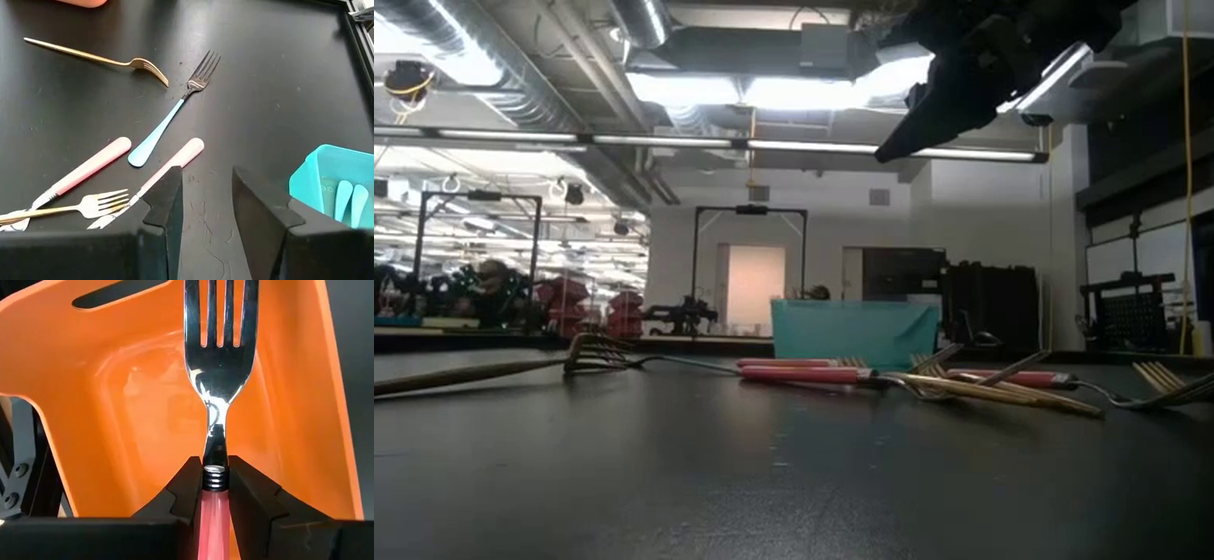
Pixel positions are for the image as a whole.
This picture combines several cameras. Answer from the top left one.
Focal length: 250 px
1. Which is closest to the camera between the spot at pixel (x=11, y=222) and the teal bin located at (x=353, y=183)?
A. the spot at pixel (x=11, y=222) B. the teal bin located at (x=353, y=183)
A.
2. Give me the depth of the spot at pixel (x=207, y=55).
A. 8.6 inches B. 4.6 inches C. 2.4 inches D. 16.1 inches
D.
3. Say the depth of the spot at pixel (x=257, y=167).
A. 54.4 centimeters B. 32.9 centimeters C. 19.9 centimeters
B.
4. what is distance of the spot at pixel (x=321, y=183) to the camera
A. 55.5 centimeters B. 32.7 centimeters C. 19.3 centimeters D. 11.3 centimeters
B.
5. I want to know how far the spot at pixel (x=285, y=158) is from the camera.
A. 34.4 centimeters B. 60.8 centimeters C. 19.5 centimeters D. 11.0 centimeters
A.
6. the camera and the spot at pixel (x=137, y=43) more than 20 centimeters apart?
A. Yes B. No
A.
